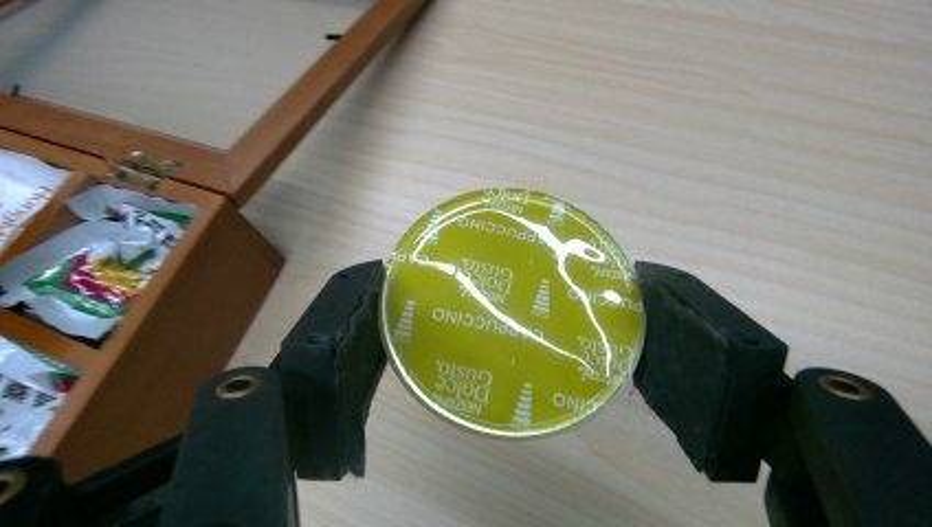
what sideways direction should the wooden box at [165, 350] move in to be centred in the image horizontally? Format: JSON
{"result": "right"}
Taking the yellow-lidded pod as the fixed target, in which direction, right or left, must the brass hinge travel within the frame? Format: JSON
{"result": "right"}
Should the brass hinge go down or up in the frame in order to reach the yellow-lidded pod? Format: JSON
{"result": "down"}
